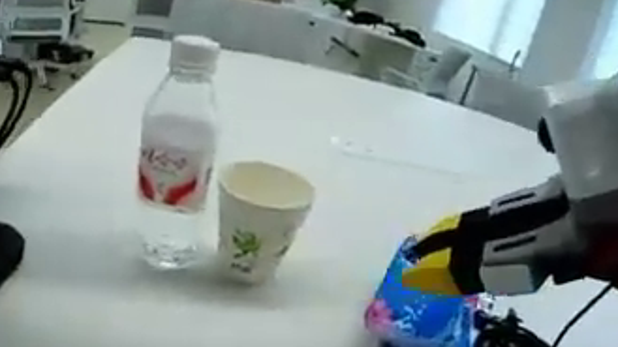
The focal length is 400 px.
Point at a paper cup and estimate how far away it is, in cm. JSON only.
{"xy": [265, 241], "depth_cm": 28.4}
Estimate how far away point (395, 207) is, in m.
0.493
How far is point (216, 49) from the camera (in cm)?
23.5
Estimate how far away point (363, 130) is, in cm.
71.9
